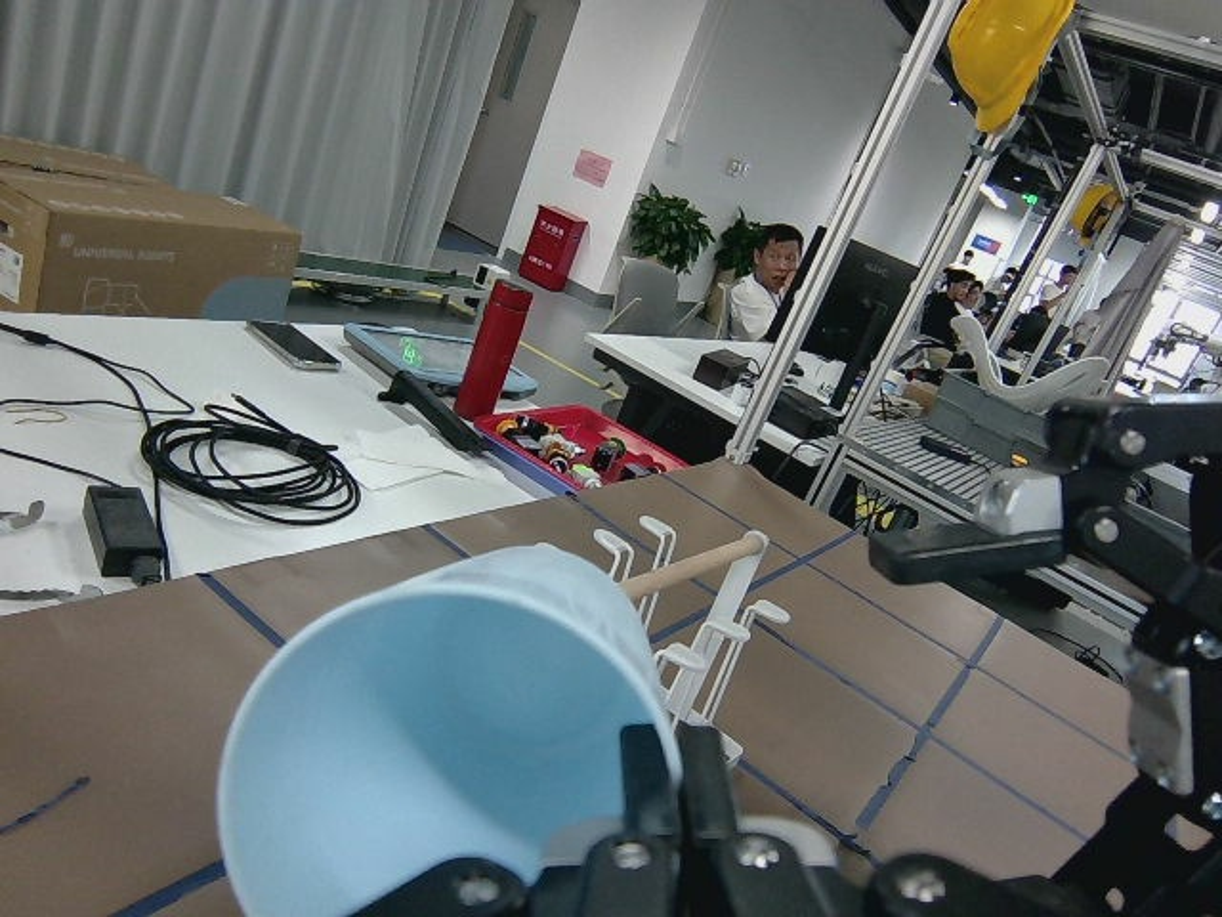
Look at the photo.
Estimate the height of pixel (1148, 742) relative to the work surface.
roughly 13.0 inches
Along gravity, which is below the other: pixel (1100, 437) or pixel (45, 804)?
pixel (45, 804)
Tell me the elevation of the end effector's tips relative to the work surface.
roughly 12.2 inches
